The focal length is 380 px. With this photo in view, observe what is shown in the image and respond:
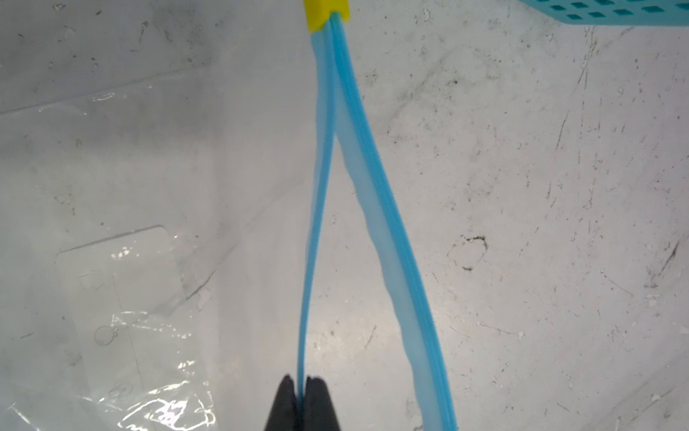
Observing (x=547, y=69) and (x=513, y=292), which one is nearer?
(x=547, y=69)

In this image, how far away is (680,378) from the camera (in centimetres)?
29.5

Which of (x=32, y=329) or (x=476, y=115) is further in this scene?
(x=476, y=115)

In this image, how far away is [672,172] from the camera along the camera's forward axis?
0.26 metres

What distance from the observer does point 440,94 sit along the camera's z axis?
0.21 m

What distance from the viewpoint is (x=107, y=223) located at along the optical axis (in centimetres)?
17.0

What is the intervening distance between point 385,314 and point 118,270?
5.56 inches

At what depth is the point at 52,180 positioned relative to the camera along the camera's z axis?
6.29 inches

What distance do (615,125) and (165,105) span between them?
255 millimetres

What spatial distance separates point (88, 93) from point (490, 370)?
0.858 feet

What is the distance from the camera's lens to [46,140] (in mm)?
156

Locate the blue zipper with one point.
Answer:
(382, 205)

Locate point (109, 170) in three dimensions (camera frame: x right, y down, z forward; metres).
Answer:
(-0.110, -0.020, 0.166)

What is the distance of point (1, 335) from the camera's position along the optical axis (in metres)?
0.17

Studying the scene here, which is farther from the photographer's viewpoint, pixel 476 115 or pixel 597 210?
pixel 597 210

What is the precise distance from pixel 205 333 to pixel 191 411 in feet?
0.13

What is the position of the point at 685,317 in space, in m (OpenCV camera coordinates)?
(0.225, 0.062, 0.286)

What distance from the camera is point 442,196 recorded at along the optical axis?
0.716 feet
